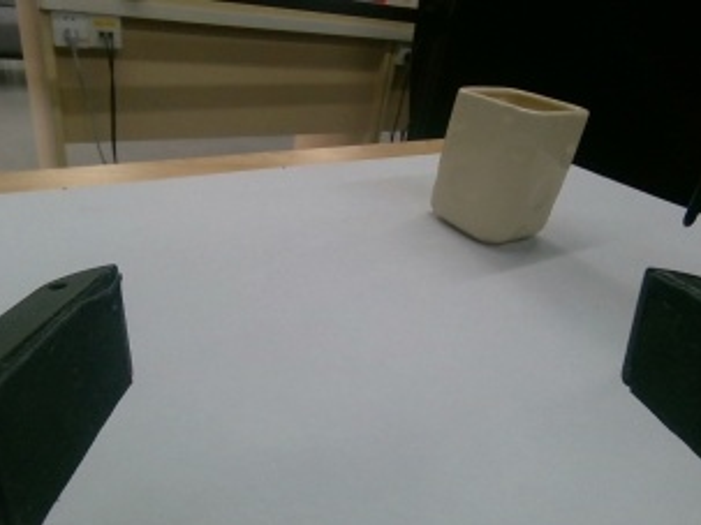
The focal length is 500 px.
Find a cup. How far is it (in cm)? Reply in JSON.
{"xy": [517, 128], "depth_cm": 35.4}
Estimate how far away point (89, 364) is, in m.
0.078
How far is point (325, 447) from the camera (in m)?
0.211
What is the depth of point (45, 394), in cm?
6.7
